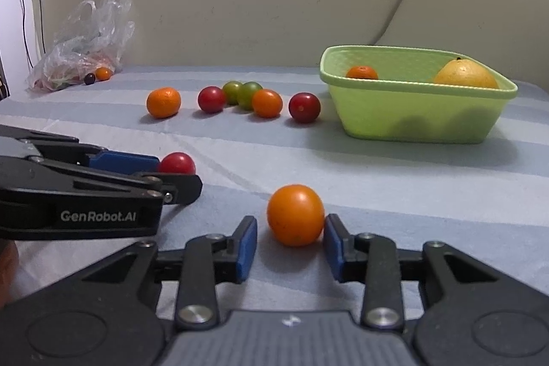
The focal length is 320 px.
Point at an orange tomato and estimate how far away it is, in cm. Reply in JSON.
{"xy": [295, 215], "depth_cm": 13.8}
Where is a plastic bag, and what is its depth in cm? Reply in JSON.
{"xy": [83, 54], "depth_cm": 52.6}
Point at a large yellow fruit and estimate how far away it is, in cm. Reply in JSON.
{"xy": [465, 74], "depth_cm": 22.9}
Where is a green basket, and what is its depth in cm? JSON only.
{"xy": [419, 113], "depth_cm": 23.0}
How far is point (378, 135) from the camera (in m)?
0.255
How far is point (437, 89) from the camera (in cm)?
20.9
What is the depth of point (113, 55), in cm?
58.2
